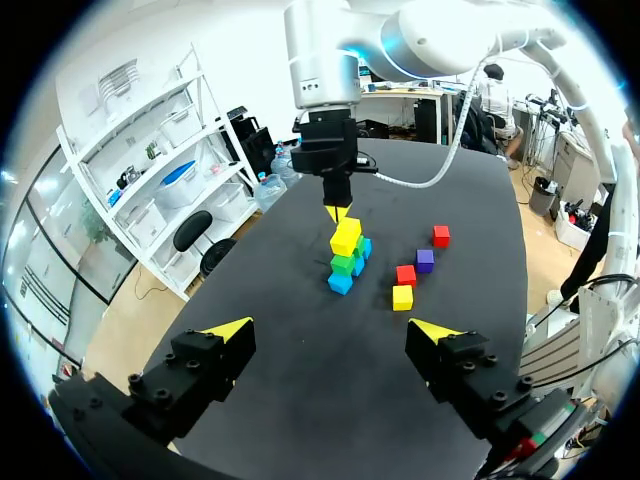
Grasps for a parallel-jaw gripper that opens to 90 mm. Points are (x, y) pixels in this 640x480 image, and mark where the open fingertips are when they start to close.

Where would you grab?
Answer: [[386, 302], [416, 299]]

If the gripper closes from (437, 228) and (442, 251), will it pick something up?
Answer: Yes

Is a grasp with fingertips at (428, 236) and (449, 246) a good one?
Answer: Yes

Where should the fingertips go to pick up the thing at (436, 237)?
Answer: [[427, 239], [451, 240]]

